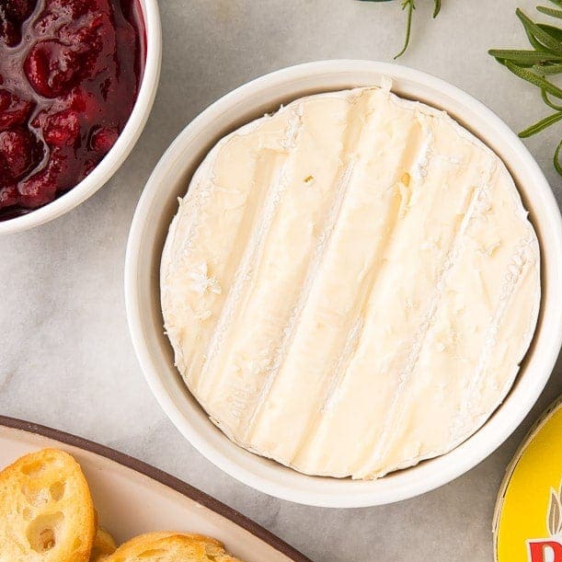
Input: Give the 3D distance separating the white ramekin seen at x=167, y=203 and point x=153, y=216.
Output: about 0.3 inches
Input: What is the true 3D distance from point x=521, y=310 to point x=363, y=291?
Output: about 1.8 inches
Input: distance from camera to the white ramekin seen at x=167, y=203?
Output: about 15.2 inches
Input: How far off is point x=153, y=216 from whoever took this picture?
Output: about 15.1 inches
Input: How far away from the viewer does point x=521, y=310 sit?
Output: about 14.8 inches
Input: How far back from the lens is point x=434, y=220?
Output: about 14.8 inches
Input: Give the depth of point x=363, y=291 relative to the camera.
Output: about 15.0 inches
